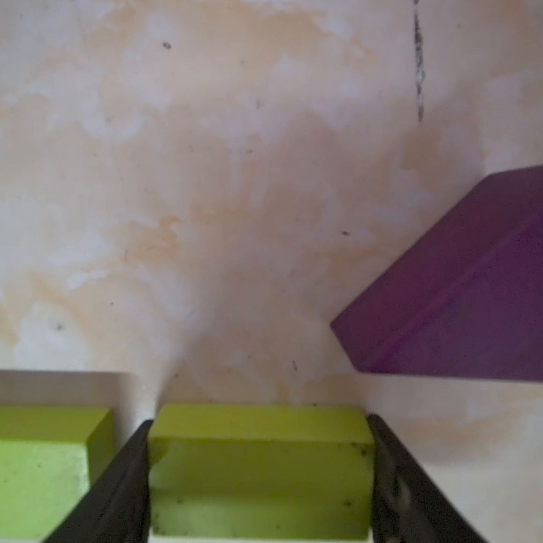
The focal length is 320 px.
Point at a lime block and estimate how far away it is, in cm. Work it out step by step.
Position in the image: (260, 478)
Endpoints: (149, 470), (374, 475)
Apparent size = √((374 - 149)² + (475 - 470)²) = 225 px
Physical size ≈ 5.8 cm
Distance = focal length · physical size / apparent size = 320 · 5.8 / 225 = 8.2 cm
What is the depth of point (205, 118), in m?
0.085
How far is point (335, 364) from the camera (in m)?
0.093
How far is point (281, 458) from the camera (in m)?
0.081
